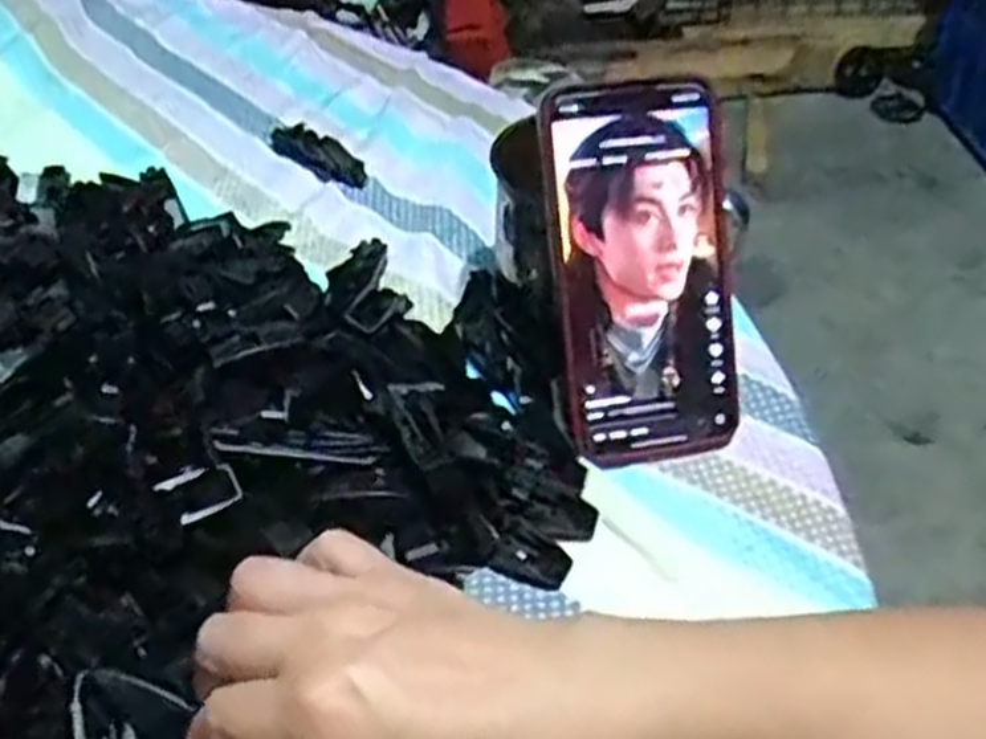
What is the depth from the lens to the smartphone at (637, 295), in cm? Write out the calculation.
Opposite edges: (625, 82), (656, 461)
True span across the line of sight ≈ 16.1 cm
Span in pixels = √((656 - 625)² + (461 - 82)²) = 380 px
Focal length ≈ 1050 px
Distance = focal length × true span / span in pixels = 1050 × 16.1 / 380 = 44.5 cm
